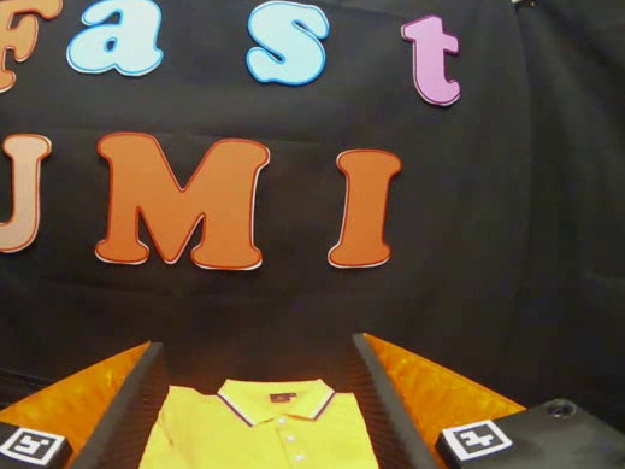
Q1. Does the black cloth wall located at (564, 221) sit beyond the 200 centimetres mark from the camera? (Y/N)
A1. N

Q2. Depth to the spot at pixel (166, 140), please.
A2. 77.6 centimetres

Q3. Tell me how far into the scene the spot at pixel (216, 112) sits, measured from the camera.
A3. 79.2 centimetres

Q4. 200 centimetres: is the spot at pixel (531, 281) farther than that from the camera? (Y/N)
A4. N

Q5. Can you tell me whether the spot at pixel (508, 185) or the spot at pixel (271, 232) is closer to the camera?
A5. the spot at pixel (271, 232)

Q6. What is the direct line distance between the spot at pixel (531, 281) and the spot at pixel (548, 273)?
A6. 6.4 centimetres

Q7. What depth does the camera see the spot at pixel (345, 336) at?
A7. 97.6 centimetres

